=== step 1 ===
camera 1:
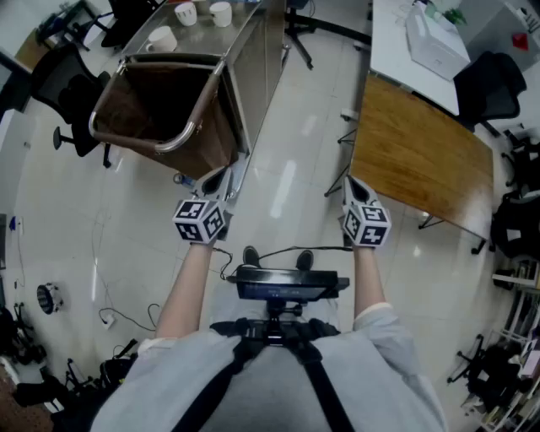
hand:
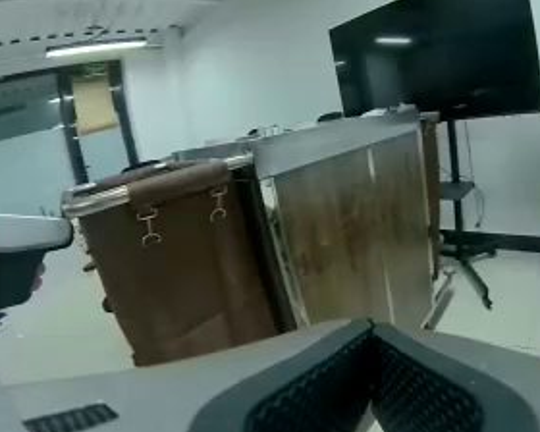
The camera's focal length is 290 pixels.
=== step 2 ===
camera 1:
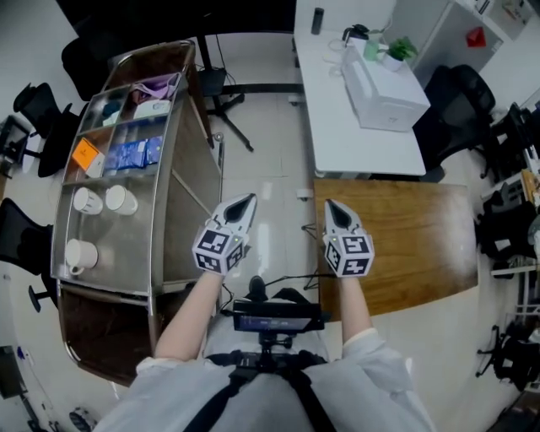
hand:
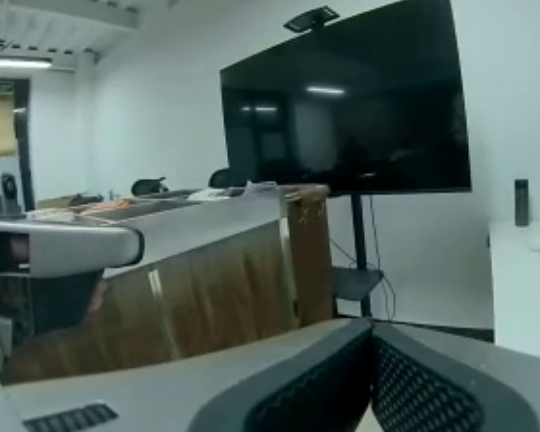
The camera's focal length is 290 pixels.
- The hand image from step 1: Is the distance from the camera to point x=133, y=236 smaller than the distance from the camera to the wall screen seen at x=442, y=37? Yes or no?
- yes
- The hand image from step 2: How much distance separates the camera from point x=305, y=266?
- approximately 90.4cm
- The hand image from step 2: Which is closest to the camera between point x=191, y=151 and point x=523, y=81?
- point x=523, y=81
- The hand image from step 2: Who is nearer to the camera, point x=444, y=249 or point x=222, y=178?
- point x=444, y=249
